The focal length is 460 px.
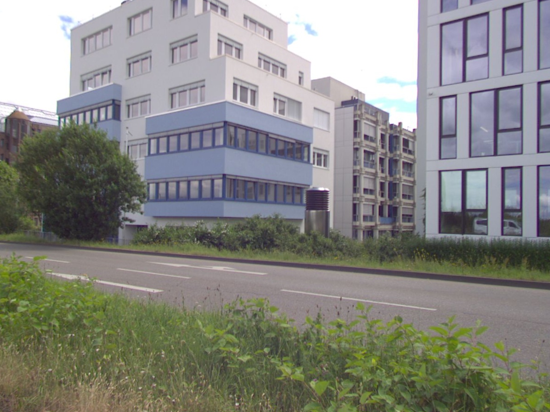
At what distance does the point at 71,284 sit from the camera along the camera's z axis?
9.85 metres

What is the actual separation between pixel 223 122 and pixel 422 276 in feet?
77.1

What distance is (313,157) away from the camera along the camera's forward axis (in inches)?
1691

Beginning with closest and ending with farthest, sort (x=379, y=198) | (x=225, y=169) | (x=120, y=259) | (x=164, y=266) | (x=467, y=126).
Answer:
(x=164, y=266) < (x=120, y=259) < (x=467, y=126) < (x=225, y=169) < (x=379, y=198)

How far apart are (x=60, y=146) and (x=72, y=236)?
178 inches

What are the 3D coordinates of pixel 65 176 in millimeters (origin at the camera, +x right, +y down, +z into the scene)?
(-10207, -1397, 21755)

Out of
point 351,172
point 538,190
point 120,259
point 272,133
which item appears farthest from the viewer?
point 351,172

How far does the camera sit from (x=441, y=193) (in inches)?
900

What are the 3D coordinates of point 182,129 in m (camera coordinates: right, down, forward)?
(-7.14, -5.70, 34.70)

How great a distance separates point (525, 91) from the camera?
68.2ft

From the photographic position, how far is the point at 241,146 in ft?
124

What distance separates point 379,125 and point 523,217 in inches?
1790

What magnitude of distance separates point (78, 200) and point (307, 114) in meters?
25.5

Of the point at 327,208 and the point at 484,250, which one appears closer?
the point at 484,250

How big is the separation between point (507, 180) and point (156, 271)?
16.5 metres

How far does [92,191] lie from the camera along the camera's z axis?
70.0 feet

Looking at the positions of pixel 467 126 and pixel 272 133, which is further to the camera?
pixel 272 133

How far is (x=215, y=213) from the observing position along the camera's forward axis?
32.3 metres

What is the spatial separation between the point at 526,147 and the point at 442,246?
5363mm

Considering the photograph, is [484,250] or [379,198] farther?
[379,198]

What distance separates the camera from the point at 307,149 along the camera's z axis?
4130 centimetres

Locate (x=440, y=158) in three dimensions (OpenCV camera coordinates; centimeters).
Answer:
(794, -221, 2285)

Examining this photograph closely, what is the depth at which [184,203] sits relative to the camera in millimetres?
34221
